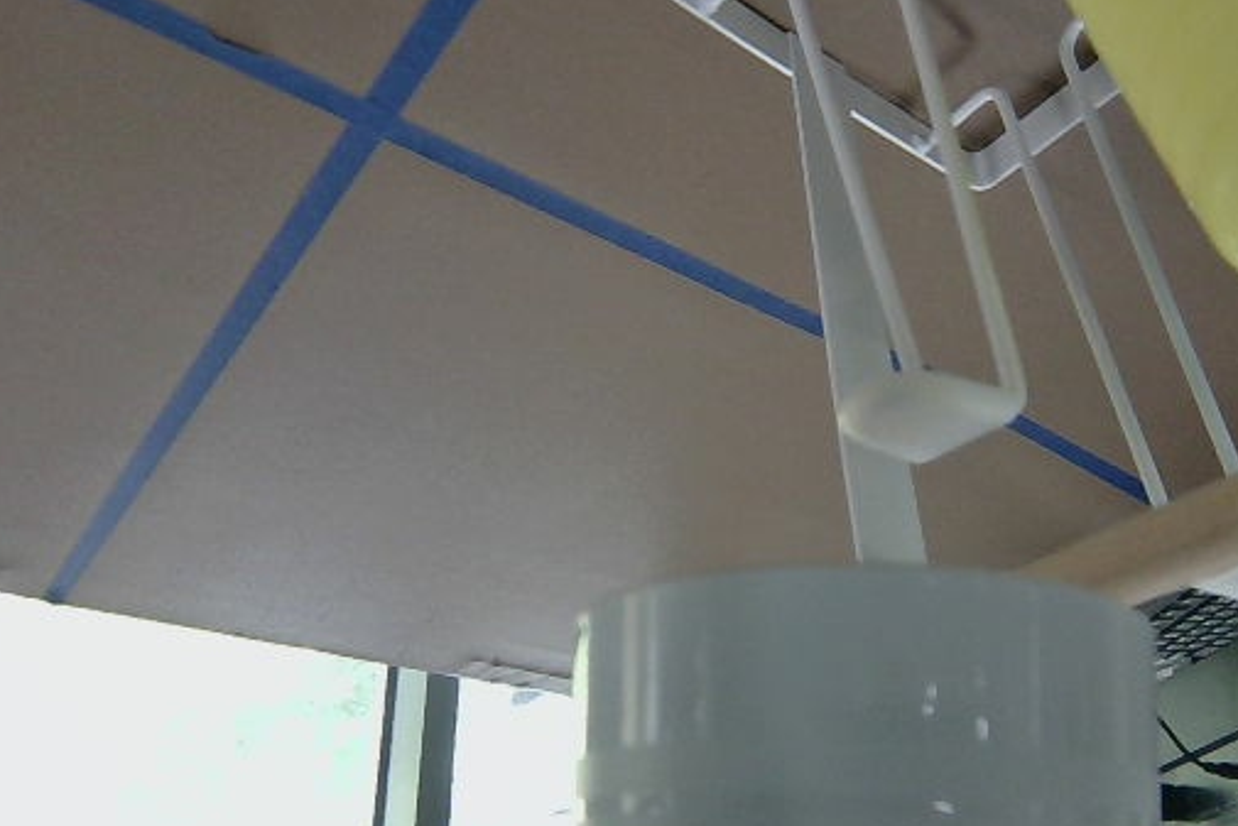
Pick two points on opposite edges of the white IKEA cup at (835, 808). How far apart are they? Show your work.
Physical span ≈ 5.7 cm
Edge pixels: (579, 808), (1158, 808)
Span in the image = 1158 − 579 = 579 px
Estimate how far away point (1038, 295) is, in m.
0.40
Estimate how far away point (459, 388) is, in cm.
42.9
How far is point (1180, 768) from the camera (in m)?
0.67
